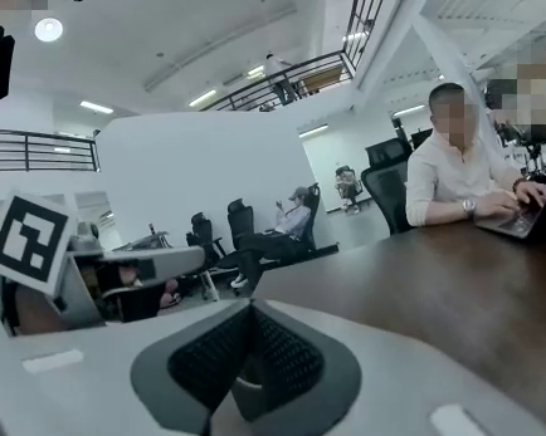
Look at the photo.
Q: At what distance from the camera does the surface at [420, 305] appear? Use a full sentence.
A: The surface at [420, 305] sits 307 millimetres from the camera.
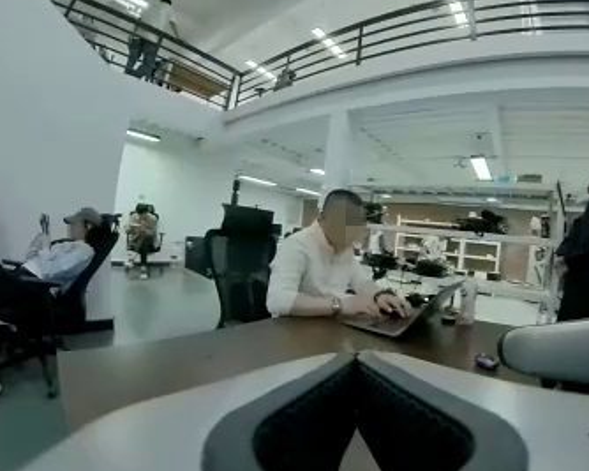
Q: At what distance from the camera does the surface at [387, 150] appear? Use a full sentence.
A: The surface at [387, 150] sits 4133 millimetres from the camera.
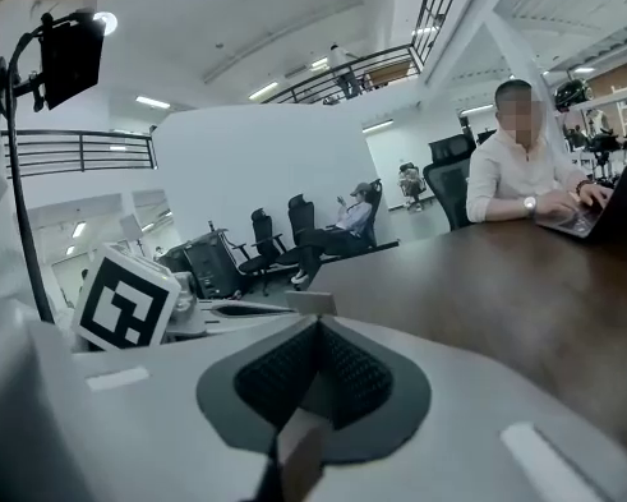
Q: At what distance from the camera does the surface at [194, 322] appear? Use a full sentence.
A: The surface at [194, 322] sits 151 millimetres from the camera.
